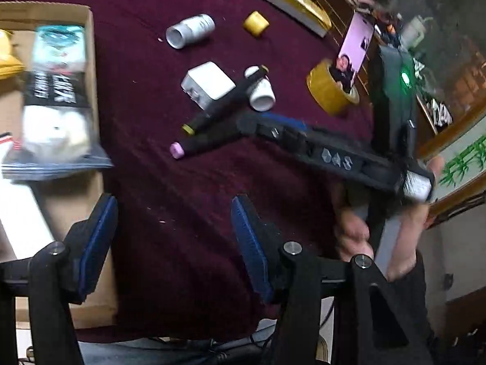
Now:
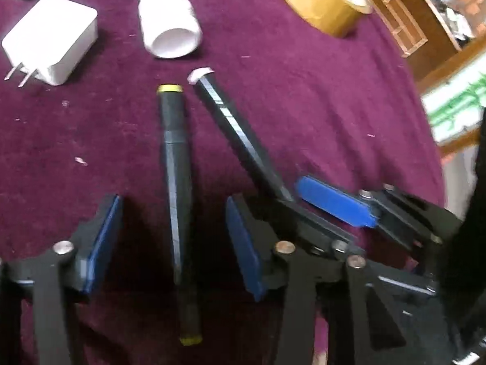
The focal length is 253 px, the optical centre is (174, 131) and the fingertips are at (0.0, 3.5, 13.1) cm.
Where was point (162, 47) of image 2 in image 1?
[257, 104]
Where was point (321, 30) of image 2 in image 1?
[326, 111]
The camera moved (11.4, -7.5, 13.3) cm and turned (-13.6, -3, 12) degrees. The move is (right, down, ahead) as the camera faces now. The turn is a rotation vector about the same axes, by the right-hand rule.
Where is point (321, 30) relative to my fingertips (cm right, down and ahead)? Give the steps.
Same point in image 1: (326, 111)
Lens distortion: too large to triangulate
Estimated depth ≈ 23.0 cm
Right of the camera ≈ 16.3 cm
Down from the camera ≈ -11.2 cm
Offset = (right, down, depth) - fingertips = (16.3, -11.2, 23.0) - (0.0, 3.5, 13.1) = (16.3, -14.7, 9.9) cm
Between the fingers? no
